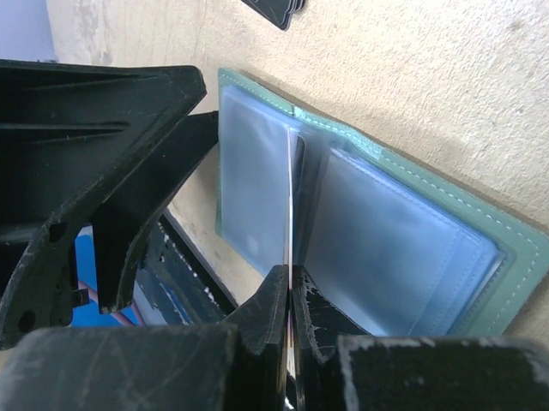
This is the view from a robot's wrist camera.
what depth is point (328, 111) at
14.5 centimetres
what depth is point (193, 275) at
30.0 centimetres
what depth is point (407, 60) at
11.3 centimetres
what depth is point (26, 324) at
13.3 centimetres
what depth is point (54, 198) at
14.4 centimetres
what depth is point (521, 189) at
9.6 centimetres
